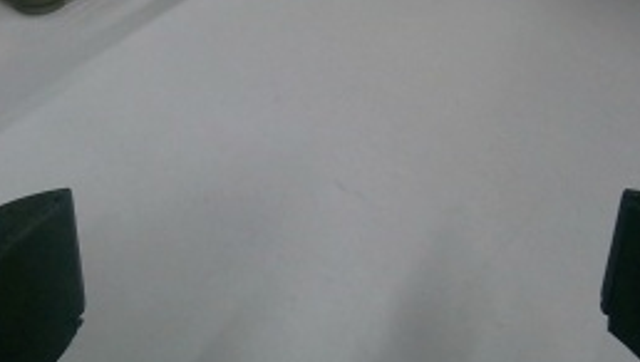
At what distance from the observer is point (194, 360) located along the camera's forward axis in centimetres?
12.6

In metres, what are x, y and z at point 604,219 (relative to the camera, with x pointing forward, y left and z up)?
(0.179, -0.092, -0.012)

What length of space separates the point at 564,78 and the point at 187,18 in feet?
0.517

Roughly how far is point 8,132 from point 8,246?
11.0 cm

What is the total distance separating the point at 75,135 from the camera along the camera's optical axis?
16.3 cm

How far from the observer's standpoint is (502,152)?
19.2cm

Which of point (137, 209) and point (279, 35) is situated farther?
point (279, 35)

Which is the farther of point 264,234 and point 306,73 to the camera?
point 306,73

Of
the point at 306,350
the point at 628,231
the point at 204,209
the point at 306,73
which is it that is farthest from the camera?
the point at 306,73

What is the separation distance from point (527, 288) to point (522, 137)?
0.213 feet

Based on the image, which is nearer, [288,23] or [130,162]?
[130,162]

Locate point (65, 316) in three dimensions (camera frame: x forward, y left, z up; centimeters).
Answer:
(8.1, 3.9, -2.1)

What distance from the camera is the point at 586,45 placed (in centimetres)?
25.0

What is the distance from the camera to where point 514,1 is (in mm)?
265

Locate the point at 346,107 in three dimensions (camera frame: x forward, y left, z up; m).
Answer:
(0.193, -0.009, 0.026)

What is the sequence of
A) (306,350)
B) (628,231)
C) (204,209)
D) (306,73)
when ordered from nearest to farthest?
(628,231) < (306,350) < (204,209) < (306,73)

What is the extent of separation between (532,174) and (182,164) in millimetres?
117

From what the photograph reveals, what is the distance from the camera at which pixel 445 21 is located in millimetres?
242

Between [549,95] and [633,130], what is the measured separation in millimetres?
34

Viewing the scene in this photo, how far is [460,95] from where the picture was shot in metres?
0.209

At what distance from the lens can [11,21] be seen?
0.192 metres

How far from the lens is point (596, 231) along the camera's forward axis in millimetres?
175

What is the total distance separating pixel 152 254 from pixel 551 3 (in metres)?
0.231
